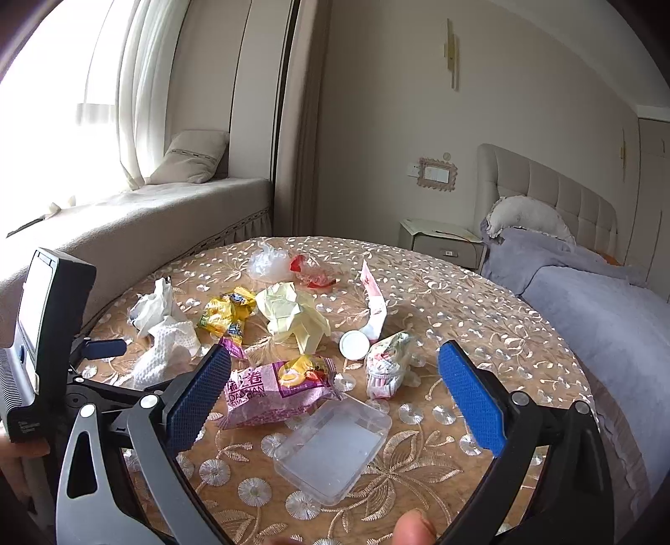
Looking at this photo, would you say the point at (501, 400) is nearer to the camera than the point at (351, 94)?
1. No 2. Yes
Answer:
2. Yes
Determine the distance from the point at (501, 400) to the point at (223, 465).
1. 19.2 cm 2. 11.2 cm 3. 3.8 cm 4. 6.5 cm
Answer:
1. 19.2 cm
Given the point at (223, 465) and the point at (189, 150), return the one farther from the camera.
1. the point at (189, 150) 2. the point at (223, 465)
Answer:
1. the point at (189, 150)
what is distance of the point at (457, 126) to the camera
1. 136.4 cm 2. 287.0 cm
Answer:
1. 136.4 cm
When you look at this picture and think about how far things are from the camera, which would you say is nearer, the point at (461, 473) or the point at (443, 388)?
1. the point at (443, 388) 2. the point at (461, 473)
Answer:
2. the point at (461, 473)
